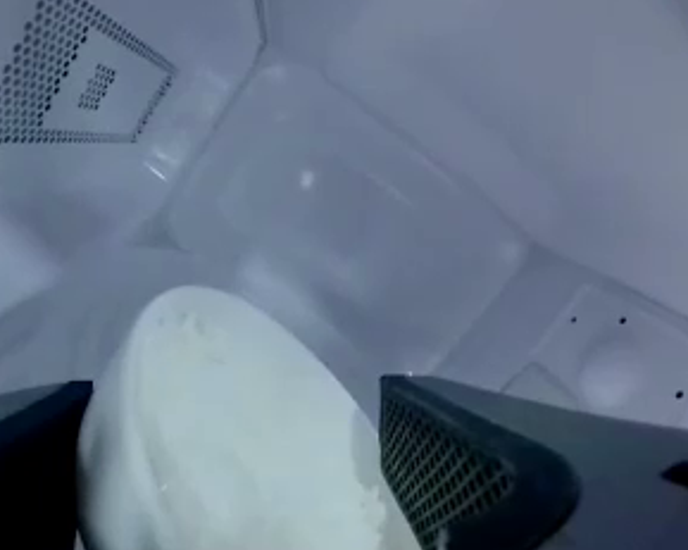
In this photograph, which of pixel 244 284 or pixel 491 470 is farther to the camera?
pixel 244 284

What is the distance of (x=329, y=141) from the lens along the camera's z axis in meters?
0.260

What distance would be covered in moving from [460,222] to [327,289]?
120mm

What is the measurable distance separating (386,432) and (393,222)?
8.26 inches

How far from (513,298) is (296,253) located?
0.602 ft

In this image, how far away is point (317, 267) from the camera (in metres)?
0.290

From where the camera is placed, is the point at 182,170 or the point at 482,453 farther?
the point at 182,170

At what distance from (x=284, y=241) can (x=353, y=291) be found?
71 millimetres

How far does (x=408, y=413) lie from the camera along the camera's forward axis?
0.287 ft

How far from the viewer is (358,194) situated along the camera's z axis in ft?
0.912

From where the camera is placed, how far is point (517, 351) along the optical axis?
28.3 cm

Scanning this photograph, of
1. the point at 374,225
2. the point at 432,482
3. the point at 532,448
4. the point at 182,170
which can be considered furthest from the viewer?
the point at 374,225

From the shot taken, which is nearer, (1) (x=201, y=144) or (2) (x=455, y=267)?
(1) (x=201, y=144)

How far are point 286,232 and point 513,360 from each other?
20.0cm

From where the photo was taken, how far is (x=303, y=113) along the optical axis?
248 mm

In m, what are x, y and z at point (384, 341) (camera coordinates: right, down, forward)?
(0.035, 0.057, 0.321)

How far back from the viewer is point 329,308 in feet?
0.980

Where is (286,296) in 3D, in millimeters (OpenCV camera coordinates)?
(-44, 17, 284)

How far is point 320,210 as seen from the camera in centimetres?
27.7

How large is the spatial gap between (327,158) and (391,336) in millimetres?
160

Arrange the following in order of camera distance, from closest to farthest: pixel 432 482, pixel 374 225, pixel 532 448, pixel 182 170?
pixel 532 448 → pixel 432 482 → pixel 182 170 → pixel 374 225

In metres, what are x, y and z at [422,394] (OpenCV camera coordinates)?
(0.018, 0.027, 0.084)

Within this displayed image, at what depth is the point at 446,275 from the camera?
12.24 inches
